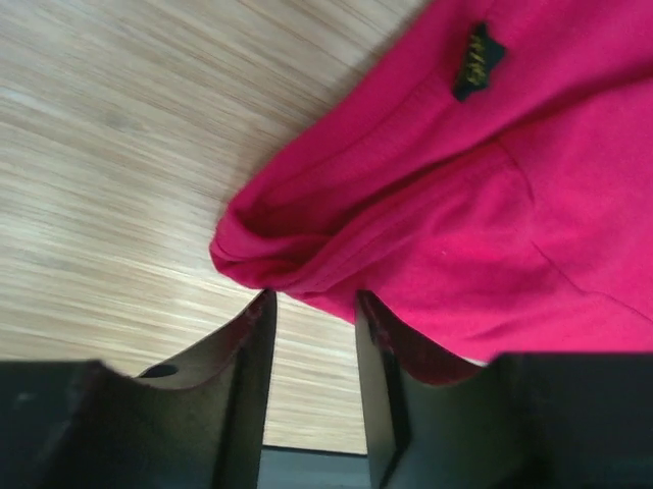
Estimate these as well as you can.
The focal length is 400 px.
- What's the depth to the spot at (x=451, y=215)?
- Relative to the camera, the spot at (x=451, y=215) sits at a depth of 13.8 cm.
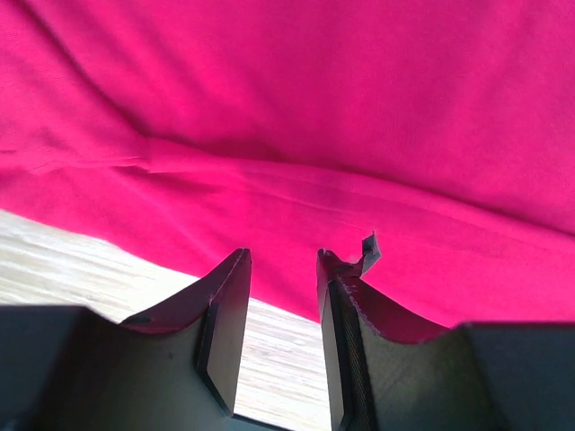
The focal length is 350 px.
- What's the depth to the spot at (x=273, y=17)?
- Relative to the camera, the spot at (x=273, y=17) sits at a depth of 13.6 cm.
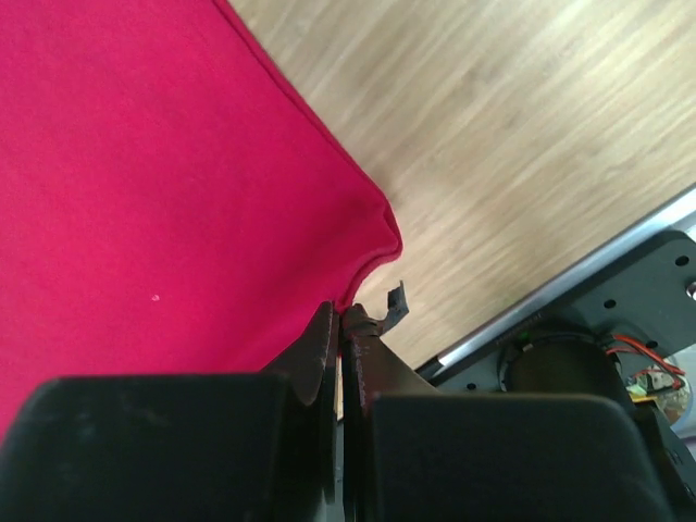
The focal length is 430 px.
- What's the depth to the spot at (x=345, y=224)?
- Relative to the camera, the spot at (x=345, y=224) sits at a depth of 24.6 cm.
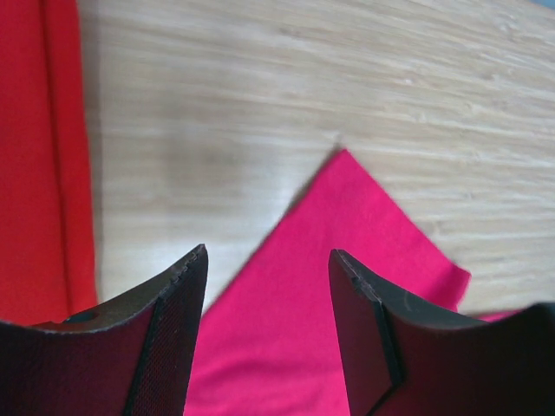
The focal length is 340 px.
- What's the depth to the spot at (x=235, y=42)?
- Relative to the camera, the spot at (x=235, y=42) sits at a depth of 16.7 cm.
